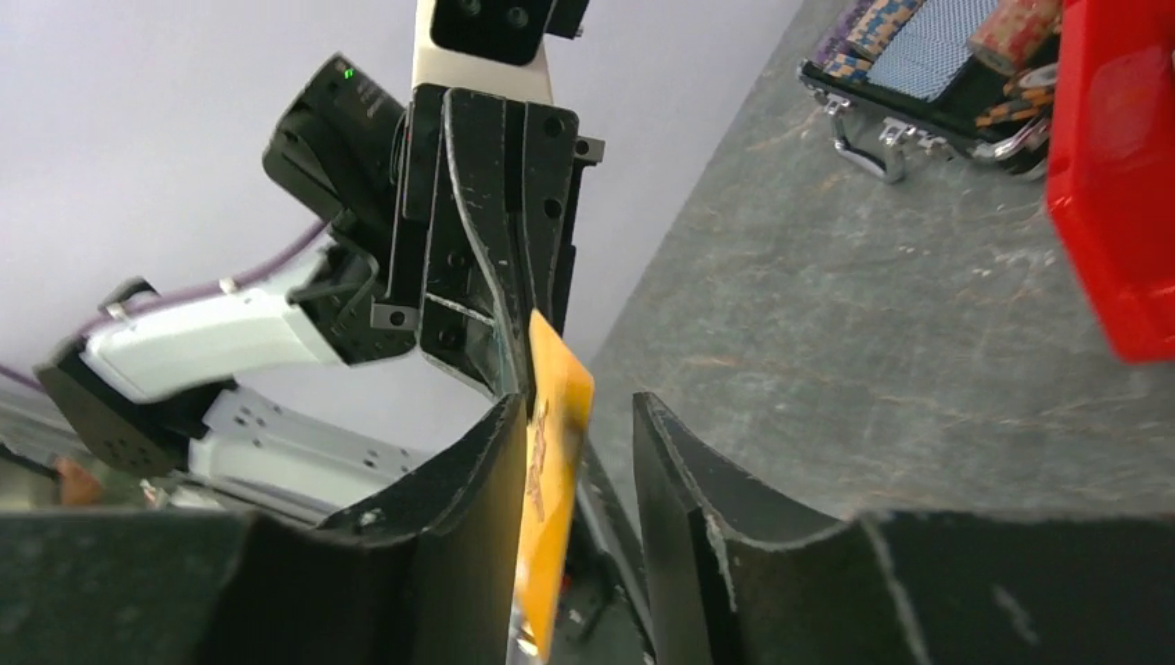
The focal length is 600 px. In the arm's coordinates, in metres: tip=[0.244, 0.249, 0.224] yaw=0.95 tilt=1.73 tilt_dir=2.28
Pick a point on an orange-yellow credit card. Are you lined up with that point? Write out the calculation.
Orange-yellow credit card: pixel (564, 384)
Where the gripper would land if lowered vertically: (579, 403)
Offset right in the image ≈ 0.006 m, after correcting for the viewing angle (in raw pixels, the point is left of the landing spot)
Offset up in the image ≈ -0.003 m
Image right, in the arm's axes = (cos(yaw), sin(yaw)) = (cos(0.95), sin(0.95)) = (0.582, 0.813)
Image up, in the arm's axes = (-sin(yaw), cos(yaw)) = (-0.813, 0.582)
Move = offset right × image right + offset up × image up = 0.006 × (0.582, 0.813) + (-0.003) × (-0.813, 0.582) = (0.006, 0.003) m
Goal = tip + move = (0.244, 0.249) + (0.006, 0.003) = (0.250, 0.252) m
Distance to move = √(0.006² + 0.003²) = 0.007 m
Lined up (within 0.02 m)? 0.007 < 0.02, so yes
